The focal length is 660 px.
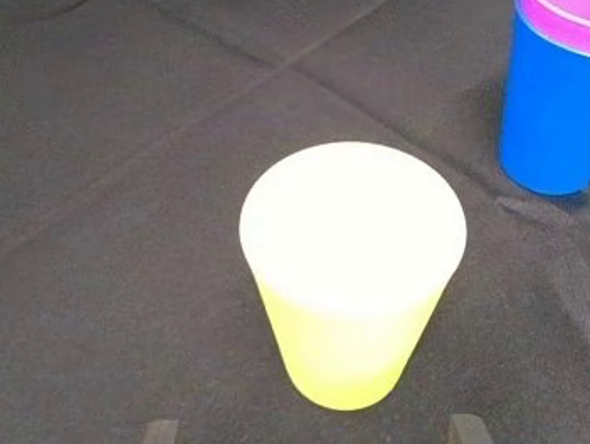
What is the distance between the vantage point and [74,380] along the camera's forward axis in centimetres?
25.0

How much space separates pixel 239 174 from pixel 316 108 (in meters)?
0.059

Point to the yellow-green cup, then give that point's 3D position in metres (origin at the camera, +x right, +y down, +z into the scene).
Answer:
[350, 278], at (0.015, 0.015, 0.181)

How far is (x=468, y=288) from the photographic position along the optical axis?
0.274 metres

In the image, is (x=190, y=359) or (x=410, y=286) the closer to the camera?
(x=410, y=286)

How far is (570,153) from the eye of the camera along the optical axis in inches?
11.01

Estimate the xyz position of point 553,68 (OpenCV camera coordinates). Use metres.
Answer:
(0.096, -0.058, 0.250)

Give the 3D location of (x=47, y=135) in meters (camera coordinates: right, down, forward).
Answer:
(-0.128, -0.045, 0.339)

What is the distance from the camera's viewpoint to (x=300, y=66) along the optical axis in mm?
369

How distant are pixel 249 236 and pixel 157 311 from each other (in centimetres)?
9.8

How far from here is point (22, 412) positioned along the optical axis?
24.2 cm

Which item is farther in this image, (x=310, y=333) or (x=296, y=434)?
(x=296, y=434)

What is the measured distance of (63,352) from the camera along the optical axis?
0.847 ft

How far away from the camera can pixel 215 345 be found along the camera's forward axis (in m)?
0.259

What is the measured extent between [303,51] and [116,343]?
0.202 m

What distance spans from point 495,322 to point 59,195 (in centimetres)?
20.3

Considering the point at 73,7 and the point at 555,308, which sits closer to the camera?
the point at 555,308

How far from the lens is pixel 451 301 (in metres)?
0.269
